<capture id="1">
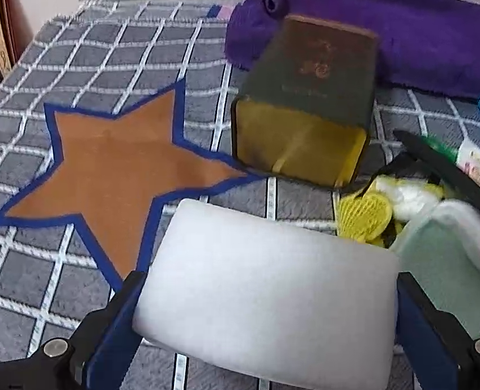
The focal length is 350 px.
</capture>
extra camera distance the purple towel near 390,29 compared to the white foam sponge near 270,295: 25.1 cm
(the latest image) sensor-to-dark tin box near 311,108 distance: 17.9 cm
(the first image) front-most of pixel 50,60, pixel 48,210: pixel 48,210
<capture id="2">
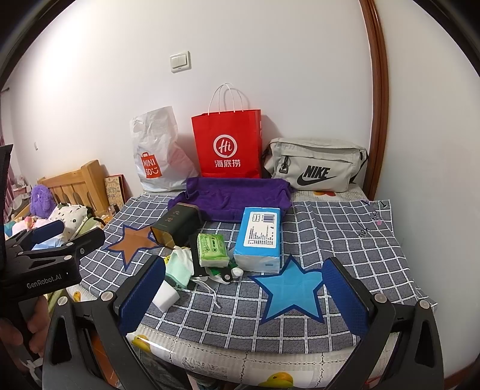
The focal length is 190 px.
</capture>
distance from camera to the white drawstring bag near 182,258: 33.7 cm
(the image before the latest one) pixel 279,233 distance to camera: 10.8 cm
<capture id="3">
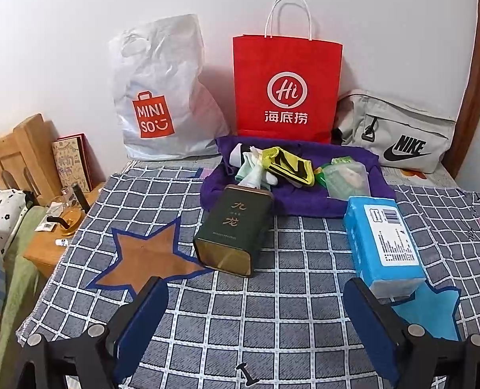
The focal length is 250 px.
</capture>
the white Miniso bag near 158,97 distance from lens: 43.2 cm
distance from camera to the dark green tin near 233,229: 31.2 cm
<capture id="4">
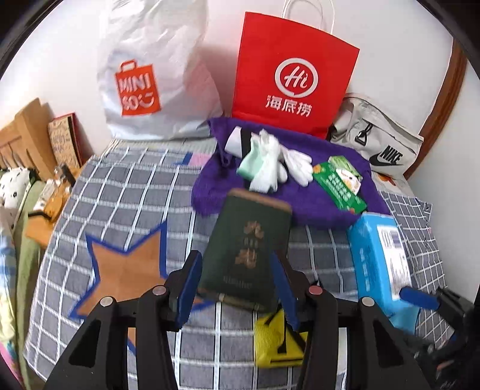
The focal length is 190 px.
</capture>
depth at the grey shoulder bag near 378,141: 33.7 cm
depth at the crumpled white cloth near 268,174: 25.8 cm
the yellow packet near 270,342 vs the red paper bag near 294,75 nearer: the yellow packet
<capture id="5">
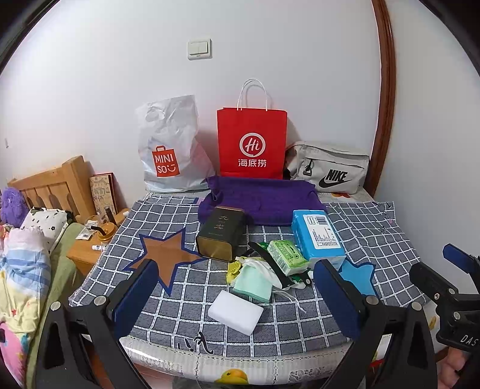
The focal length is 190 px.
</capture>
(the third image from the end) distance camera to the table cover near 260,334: 25.7 cm
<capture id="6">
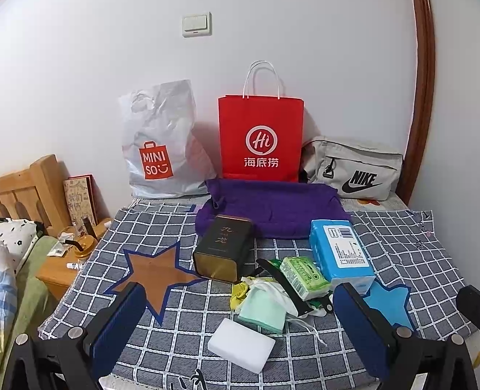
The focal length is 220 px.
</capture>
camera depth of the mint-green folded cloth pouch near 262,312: 29.1 cm
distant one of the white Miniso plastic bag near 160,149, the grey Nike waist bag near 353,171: the grey Nike waist bag
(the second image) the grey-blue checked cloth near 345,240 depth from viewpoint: 40.3 cm
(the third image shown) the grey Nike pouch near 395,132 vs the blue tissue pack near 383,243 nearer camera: the blue tissue pack
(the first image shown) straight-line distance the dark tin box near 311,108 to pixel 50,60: 29.0 cm
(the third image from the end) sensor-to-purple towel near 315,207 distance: 25.0 cm
